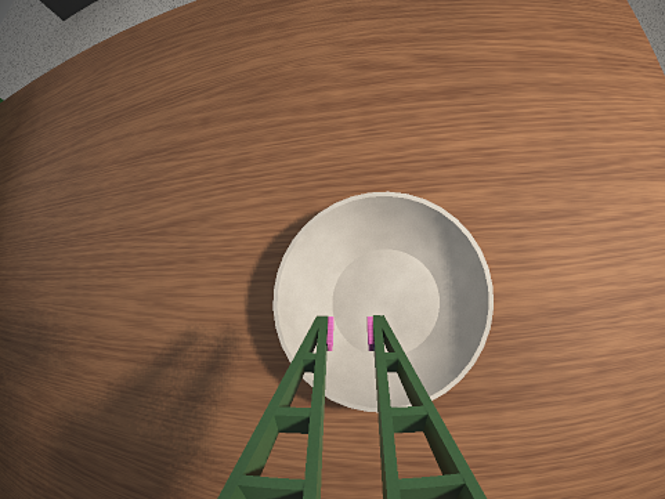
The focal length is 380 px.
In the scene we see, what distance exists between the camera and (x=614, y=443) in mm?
198

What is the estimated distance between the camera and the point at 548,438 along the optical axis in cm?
21.4

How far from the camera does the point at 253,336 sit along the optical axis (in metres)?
0.282

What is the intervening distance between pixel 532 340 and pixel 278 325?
17.5 centimetres

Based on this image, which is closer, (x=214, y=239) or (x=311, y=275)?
(x=311, y=275)

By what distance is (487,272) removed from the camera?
21.6cm

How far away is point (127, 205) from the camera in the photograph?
1.118ft

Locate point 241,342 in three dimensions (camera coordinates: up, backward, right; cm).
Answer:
(-7.2, -28.4, -7.2)

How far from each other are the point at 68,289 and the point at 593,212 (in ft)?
1.657

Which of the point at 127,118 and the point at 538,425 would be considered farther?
the point at 127,118

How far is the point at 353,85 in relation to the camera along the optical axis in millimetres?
303

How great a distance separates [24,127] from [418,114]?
0.596 m

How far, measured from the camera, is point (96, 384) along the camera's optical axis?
1.032 feet

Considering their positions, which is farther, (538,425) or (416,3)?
(416,3)

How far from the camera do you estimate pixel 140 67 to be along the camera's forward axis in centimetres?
38.3

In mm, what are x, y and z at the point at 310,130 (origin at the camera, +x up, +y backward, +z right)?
(99, -304, -19)

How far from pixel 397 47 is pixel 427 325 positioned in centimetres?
23.8
